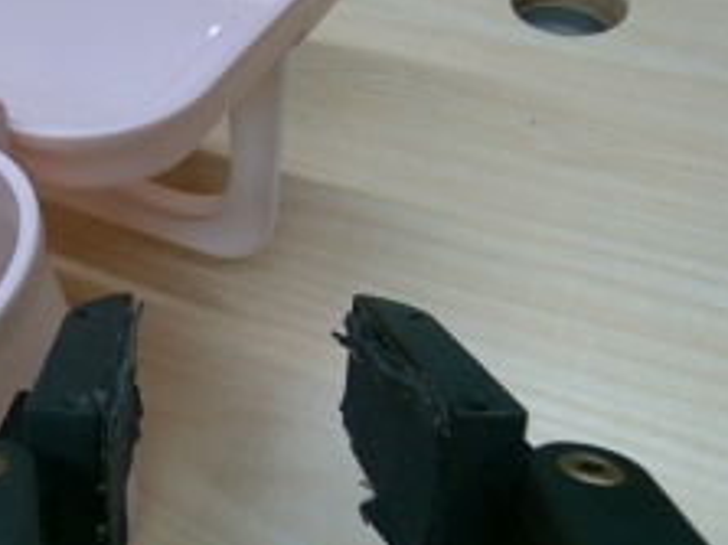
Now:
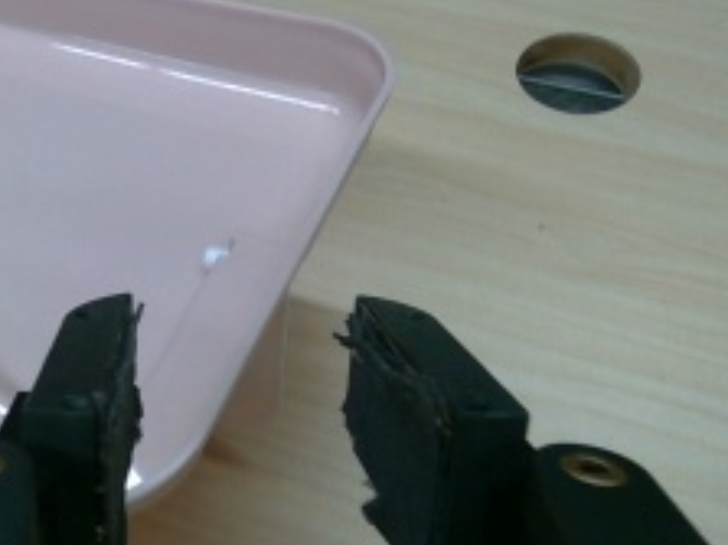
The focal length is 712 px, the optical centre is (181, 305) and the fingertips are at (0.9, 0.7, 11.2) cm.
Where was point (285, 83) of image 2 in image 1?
out of view
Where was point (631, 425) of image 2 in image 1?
[620, 285]
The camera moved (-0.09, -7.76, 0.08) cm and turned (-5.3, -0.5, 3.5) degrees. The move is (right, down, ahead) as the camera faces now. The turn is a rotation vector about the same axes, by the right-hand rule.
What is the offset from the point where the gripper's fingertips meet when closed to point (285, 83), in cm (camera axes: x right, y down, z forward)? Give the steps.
In image 1: out of view, so can't triangulate
Estimated depth: about 21.8 cm
Right of the camera = (x - centre x) * depth / focal length = (285 - 181) * 21.8 / 712 = 3.2 cm
Down from the camera = (y - centre y) * depth / focal length = (83 - 305) * 21.8 / 712 = -6.8 cm
From the fingertips = (right, down, depth) - fingertips = (3.2, -6.8, 21.8) - (0.9, 0.7, 11.2) = (2.3, -7.5, 10.6) cm
Between the fingers? no
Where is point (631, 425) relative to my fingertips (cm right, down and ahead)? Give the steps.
In image 1: (620, 285)
Lens distortion: small
With the camera's turn undone = (620, 285) rotated by (5.3, 0.5, -3.5) degrees = (628, 191)
Parallax in y = 191 - 425 = -234 px
Pixels from centre = 191 - 305 = -114 px
Depth = (focal length * move down - pixels from centre * move ahead) / parallax = (712 * (-7.76) - (-114) * 0.08) / (-234) = (-5525.12 - (-9.12)) / (-234) = -5516 / (-234) = 23.6 cm
Right of the camera: about 15.1 cm
Down from the camera: about 4.0 cm
From the fingertips = (right, down, depth) - fingertips = (15.1, 4.0, 23.6) - (0.9, 0.7, 11.2) = (14.2, 3.3, 12.4) cm
Between the fingers? no
